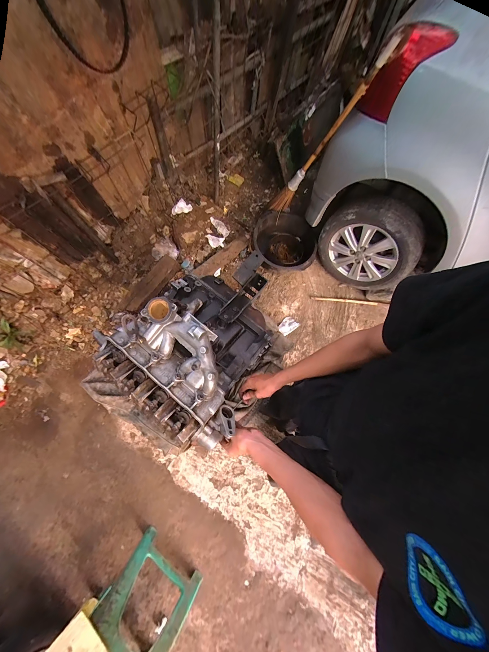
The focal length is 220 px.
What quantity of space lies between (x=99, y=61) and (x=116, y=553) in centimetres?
197.1

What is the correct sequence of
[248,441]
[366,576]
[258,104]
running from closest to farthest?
1. [366,576]
2. [248,441]
3. [258,104]

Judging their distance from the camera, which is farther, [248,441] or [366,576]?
[248,441]

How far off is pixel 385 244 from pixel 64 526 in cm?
214.6

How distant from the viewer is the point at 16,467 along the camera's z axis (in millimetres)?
1140

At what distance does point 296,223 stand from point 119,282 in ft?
4.080

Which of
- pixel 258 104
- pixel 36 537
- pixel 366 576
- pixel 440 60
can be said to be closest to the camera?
pixel 366 576

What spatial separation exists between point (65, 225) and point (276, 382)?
1.181m

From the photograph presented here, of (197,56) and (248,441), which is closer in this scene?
(248,441)

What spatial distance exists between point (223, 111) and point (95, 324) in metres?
1.439

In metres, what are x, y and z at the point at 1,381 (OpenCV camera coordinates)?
(-1.311, 0.301, 1.205)

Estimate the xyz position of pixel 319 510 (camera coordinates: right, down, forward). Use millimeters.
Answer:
(119, 295, 357)

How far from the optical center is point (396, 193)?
3.474 feet

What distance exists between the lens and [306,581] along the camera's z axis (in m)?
1.011

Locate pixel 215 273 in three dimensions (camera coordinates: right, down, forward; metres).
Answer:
(-0.201, -0.362, 1.530)

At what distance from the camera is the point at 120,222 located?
1255mm

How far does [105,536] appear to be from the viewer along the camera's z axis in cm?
104.6

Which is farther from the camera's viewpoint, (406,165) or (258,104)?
(258,104)

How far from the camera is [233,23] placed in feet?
3.344

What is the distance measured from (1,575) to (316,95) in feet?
11.106

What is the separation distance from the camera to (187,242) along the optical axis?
5.056 ft

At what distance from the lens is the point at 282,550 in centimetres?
105.8

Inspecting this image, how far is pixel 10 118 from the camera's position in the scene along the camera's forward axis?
69.3 cm
